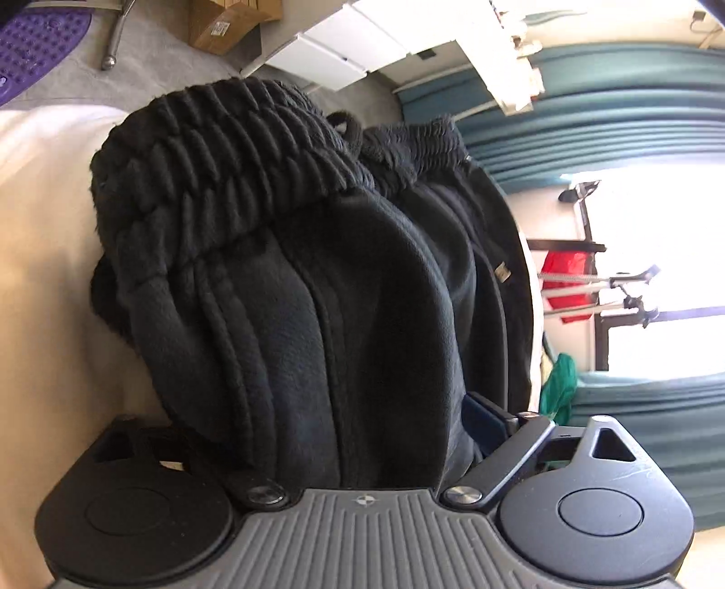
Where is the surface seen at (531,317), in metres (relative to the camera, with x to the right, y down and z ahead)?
(0.196, 0.001, 0.370)

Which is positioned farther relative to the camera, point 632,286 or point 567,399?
point 567,399

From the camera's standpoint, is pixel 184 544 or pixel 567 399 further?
pixel 567 399

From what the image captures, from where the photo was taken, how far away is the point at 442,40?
31.46 inches

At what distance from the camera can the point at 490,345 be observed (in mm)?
315

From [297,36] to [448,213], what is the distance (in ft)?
3.054

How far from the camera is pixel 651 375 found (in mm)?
1347

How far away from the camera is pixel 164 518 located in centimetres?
4.7

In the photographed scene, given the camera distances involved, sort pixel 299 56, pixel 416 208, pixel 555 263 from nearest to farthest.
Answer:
pixel 416 208 < pixel 299 56 < pixel 555 263

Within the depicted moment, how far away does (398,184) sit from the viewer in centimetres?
21.9

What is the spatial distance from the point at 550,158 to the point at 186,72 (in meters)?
1.673

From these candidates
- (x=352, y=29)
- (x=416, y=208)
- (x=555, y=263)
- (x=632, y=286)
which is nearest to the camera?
(x=416, y=208)

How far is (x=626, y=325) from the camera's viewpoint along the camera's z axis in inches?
61.96

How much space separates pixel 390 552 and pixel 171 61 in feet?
3.798

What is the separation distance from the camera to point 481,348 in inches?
12.54

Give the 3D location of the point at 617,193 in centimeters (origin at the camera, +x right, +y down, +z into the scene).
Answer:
(150.3, -74.0, 151.7)

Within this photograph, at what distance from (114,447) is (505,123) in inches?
78.51

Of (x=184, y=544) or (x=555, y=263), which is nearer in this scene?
(x=184, y=544)

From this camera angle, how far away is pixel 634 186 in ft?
4.718

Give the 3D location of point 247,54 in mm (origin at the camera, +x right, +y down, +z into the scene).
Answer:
(-424, -933, 879)

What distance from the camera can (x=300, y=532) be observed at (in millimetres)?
50

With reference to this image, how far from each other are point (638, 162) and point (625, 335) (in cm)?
100.2

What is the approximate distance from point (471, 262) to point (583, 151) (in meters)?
1.699
